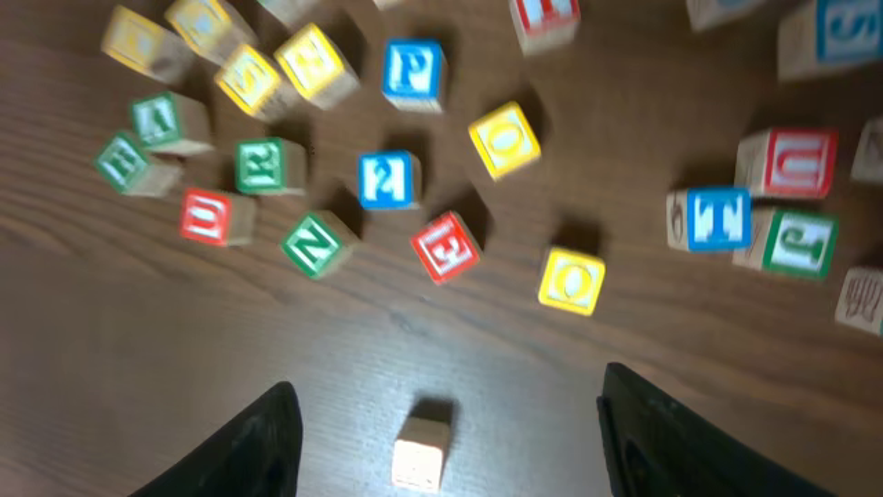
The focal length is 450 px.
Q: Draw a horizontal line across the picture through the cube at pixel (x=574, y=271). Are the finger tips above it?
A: No
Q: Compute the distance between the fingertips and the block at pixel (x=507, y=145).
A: Approximately 17.4 cm
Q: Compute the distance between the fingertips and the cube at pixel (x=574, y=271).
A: Approximately 16.3 cm
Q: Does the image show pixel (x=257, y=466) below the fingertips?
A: Yes
